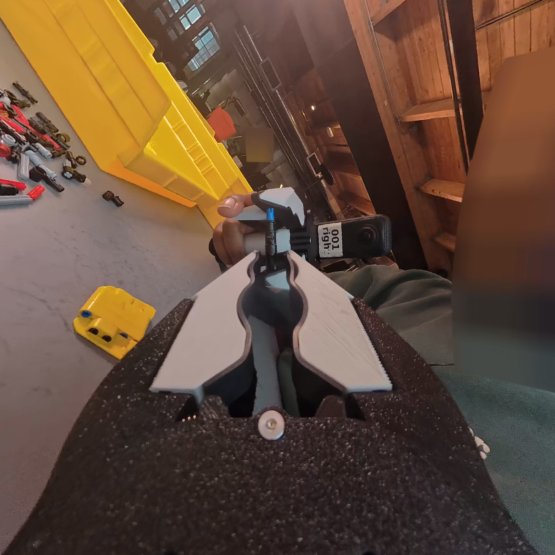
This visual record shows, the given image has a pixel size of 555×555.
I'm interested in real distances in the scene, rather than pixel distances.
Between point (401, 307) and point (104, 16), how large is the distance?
456mm

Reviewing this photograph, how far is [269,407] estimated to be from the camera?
257mm

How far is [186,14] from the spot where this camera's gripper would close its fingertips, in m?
5.46

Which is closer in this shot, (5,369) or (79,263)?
(5,369)

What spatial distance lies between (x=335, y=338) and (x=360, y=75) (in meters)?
4.49

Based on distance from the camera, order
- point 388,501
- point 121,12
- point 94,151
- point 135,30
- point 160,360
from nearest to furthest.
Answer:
1. point 388,501
2. point 160,360
3. point 94,151
4. point 121,12
5. point 135,30

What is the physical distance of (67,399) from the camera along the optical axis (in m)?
0.11

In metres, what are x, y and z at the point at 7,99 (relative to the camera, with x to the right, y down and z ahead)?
(-0.202, -0.133, 0.175)

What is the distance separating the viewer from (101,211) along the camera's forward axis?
204 mm

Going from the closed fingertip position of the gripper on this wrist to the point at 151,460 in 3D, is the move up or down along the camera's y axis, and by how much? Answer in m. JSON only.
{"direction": "down", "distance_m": 0.051}

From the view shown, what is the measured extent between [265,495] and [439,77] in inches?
171.73

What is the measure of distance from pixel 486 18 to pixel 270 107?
3660 mm

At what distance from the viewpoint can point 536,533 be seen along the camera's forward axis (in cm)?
15.5

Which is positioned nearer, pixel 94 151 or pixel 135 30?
pixel 94 151

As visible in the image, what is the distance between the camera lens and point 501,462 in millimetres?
186

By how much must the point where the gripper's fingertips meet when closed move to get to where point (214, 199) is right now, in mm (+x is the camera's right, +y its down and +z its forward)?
(-110, -121, 253)

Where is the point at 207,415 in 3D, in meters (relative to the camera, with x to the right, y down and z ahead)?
(-0.017, 0.034, 0.057)

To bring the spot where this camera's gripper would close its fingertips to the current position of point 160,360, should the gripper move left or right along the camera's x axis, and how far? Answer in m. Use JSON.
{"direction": "left", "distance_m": 0.036}

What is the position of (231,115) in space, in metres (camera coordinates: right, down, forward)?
(-0.907, -3.183, 4.583)

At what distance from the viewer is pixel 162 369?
68 millimetres

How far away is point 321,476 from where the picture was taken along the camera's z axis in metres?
0.04

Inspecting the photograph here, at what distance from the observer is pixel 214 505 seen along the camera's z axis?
0.04m

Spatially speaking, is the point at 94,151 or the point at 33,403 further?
the point at 94,151

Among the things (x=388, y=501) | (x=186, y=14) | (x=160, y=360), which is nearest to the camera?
(x=388, y=501)

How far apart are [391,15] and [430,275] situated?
4.34 metres

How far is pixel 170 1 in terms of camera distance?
333.0 centimetres

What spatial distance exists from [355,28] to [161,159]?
4221 millimetres
